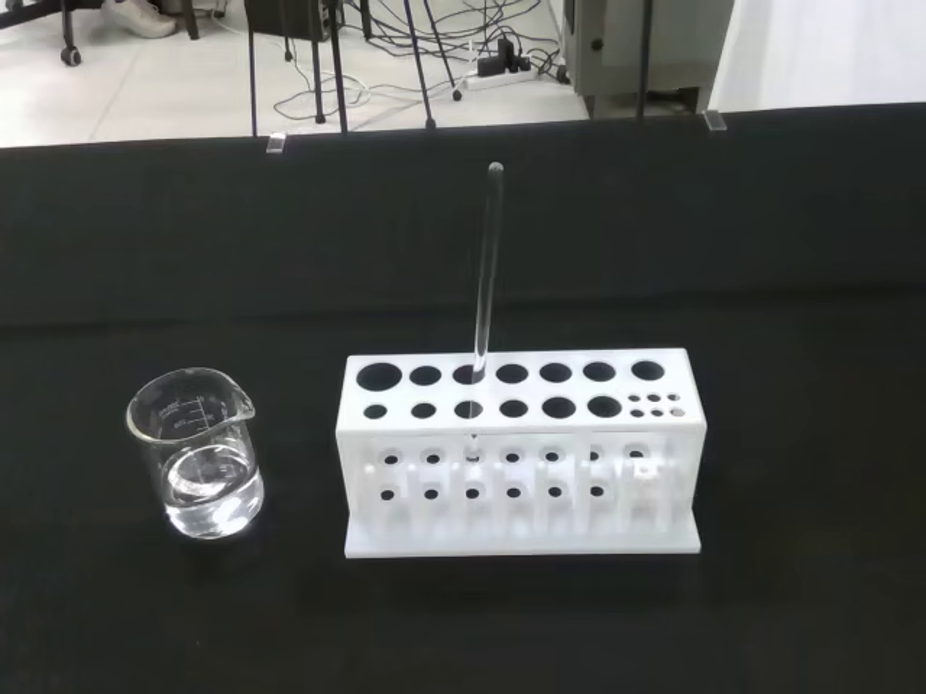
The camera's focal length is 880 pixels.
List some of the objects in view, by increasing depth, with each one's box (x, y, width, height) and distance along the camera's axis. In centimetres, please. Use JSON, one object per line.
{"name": "glass stirring rod", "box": [466, 162, 38, 299], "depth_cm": 49.0}
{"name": "white test tube rack", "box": [337, 348, 369, 210], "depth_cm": 55.1}
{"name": "glass beaker", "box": [126, 367, 137, 172], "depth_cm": 60.2}
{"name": "white power strip", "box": [464, 68, 74, 23], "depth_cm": 284.7}

